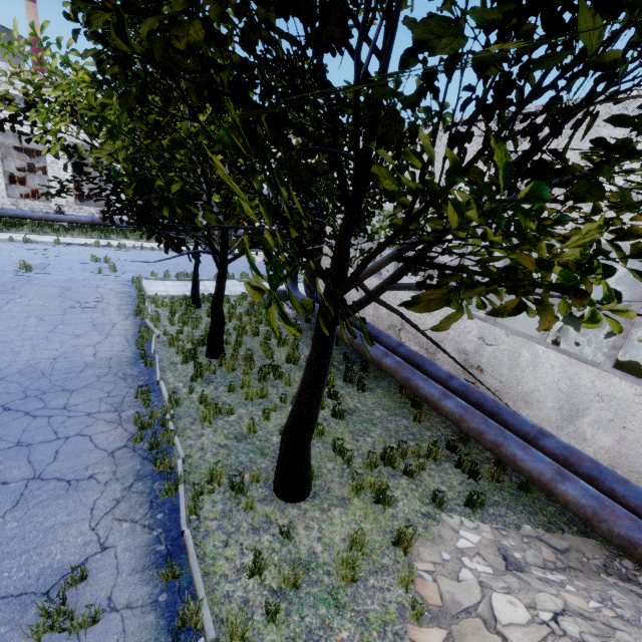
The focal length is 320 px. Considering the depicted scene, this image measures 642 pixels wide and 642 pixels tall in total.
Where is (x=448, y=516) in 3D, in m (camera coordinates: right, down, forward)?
(2.40, 3.66, 6.02)

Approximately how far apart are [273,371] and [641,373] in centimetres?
886

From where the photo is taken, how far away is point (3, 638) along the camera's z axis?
362 centimetres

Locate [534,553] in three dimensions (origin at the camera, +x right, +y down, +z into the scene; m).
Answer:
(3.69, 4.02, 5.55)

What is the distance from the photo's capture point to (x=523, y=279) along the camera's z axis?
2211mm

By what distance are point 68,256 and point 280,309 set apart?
76.0ft

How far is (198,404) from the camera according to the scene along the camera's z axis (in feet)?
26.2

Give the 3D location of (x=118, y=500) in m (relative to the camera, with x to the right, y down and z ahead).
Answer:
(-3.37, 2.99, 5.36)

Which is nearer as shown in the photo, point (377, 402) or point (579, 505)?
point (579, 505)

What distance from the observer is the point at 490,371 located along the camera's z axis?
8.84 metres

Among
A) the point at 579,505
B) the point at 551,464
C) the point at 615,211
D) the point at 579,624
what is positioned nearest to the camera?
the point at 615,211

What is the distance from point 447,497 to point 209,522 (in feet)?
14.9

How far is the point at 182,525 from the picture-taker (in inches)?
196

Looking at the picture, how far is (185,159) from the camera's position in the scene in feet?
32.9

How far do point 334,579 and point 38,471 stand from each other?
5.35 meters

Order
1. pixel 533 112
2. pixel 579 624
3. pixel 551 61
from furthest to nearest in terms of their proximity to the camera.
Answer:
pixel 533 112, pixel 579 624, pixel 551 61

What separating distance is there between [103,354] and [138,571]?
22.6ft

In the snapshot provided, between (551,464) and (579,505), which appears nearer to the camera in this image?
(579,505)

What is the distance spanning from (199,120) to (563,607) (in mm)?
8356

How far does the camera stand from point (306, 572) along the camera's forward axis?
4.74 m

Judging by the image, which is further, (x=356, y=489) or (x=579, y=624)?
(x=356, y=489)

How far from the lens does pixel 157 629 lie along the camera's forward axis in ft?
12.8

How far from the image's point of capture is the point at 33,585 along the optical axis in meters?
4.11
